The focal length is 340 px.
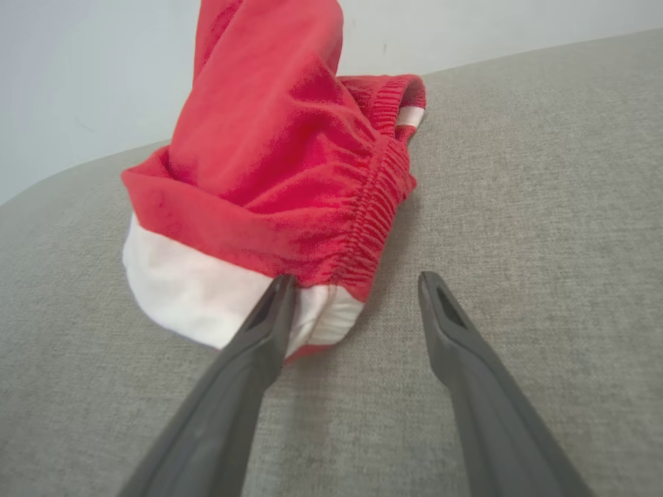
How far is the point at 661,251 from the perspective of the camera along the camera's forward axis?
9.8 centimetres

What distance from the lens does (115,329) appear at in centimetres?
16.5

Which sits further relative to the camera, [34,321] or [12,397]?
[34,321]

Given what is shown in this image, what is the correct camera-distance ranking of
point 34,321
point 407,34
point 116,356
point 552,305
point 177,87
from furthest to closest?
point 177,87
point 407,34
point 34,321
point 116,356
point 552,305

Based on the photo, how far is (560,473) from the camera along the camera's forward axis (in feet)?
0.157

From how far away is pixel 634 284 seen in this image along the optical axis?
0.310ft

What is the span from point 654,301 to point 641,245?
0.077ft

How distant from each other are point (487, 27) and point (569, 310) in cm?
46.4

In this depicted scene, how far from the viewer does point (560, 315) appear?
0.097 m

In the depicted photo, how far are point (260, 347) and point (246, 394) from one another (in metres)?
0.012

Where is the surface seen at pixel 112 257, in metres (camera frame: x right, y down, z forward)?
(-0.127, 0.006, 0.211)

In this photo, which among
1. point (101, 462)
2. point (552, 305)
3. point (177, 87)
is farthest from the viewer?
point (177, 87)

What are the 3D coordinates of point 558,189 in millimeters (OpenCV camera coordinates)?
(94, -25, 133)

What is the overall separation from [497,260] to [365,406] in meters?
0.070

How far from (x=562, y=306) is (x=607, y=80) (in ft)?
0.571

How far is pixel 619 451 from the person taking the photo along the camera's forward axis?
0.228ft

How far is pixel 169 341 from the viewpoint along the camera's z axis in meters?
0.147

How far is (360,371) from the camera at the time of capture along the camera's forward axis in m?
0.108

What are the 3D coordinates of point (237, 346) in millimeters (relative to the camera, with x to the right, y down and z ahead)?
(-22, 23, 82)

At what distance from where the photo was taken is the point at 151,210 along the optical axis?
4.63 inches

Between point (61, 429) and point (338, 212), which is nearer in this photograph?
point (338, 212)

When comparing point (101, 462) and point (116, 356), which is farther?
point (116, 356)

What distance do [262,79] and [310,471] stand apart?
138 mm
